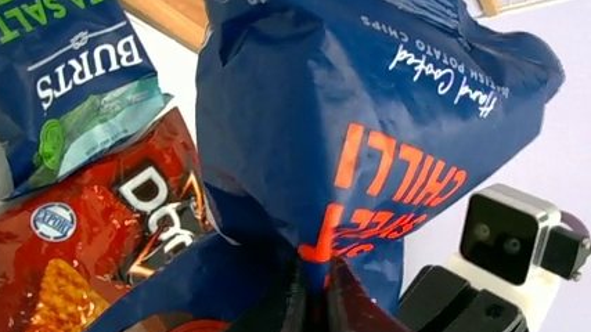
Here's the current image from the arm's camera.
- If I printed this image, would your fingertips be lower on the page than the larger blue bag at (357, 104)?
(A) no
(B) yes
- (B)
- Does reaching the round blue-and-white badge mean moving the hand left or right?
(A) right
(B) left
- (B)
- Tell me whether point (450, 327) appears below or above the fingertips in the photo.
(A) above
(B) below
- (B)
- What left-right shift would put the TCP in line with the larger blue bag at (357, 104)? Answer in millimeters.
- 8 mm right.
